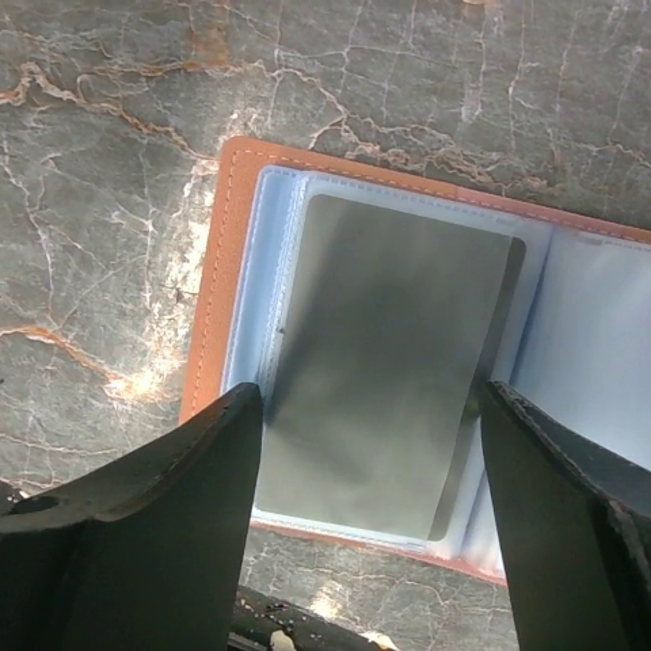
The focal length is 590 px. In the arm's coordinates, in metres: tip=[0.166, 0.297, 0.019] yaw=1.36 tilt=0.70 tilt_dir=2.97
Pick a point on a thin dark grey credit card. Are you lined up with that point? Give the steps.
Thin dark grey credit card: pixel (406, 277)
Where the gripper would land if lowered vertically: (372, 392)
Offset right in the picture ≈ 0.008 m
Offset up in the picture ≈ 0.029 m
Picture right, in the arm's axes = (cos(yaw), sin(yaw)) = (cos(1.36), sin(1.36)) = (0.209, 0.978)
Picture up, in the arm's axes = (-sin(yaw), cos(yaw)) = (-0.978, 0.209)
Move = offset right × picture right + offset up × picture up = 0.008 × (0.209, 0.978) + 0.029 × (-0.978, 0.209) = (-0.027, 0.014) m
Target = tip + move = (0.166, 0.297) + (-0.027, 0.014) = (0.139, 0.311) m
Distance to move = √((-0.027)² + 0.014²) = 0.030 m
Lined up (within 0.02 m)? 0.030 ≥ 0.02, so no
